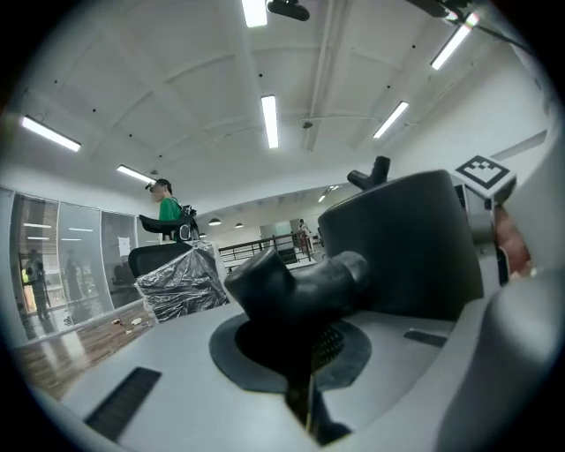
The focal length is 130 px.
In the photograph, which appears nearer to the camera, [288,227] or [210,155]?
[210,155]

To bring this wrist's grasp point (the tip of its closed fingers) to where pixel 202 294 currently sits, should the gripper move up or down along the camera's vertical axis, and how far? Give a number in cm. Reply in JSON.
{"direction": "down", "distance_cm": 32.8}

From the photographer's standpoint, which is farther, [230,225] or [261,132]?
[230,225]

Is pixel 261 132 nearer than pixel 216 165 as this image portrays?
Yes

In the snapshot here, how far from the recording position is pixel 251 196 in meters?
3.711

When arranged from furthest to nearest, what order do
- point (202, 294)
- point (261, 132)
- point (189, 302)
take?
point (261, 132) → point (202, 294) → point (189, 302)

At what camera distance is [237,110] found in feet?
7.185

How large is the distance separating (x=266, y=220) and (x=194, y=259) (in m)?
4.972

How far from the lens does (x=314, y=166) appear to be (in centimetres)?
373.5

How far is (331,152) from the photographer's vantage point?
3.729m

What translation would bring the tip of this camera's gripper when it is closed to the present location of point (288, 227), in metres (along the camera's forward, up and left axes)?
(5.567, 0.028, -0.153)

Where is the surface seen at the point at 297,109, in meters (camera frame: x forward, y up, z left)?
(2.335, 2.565, -0.273)

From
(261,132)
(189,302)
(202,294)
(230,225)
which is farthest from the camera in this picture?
(230,225)

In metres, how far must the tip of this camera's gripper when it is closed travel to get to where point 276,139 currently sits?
2.825

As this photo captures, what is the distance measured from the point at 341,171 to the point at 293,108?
7.504ft

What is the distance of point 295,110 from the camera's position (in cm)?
237.8

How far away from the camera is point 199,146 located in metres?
2.782

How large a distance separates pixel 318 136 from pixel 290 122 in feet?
3.121

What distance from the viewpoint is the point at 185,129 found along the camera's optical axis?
2210 millimetres

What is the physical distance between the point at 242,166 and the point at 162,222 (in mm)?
3520

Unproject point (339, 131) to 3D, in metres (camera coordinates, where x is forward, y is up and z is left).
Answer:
(3.027, 2.615, -1.498)

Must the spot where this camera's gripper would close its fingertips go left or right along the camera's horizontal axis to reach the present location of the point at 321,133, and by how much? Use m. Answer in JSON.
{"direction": "right", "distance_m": 0.996}

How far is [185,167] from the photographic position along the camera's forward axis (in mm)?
3304

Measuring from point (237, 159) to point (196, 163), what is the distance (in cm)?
127.0

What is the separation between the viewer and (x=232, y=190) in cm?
368.9

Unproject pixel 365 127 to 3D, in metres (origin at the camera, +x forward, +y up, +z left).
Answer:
(2.849, 2.759, -2.258)

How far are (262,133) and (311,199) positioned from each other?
340.6cm
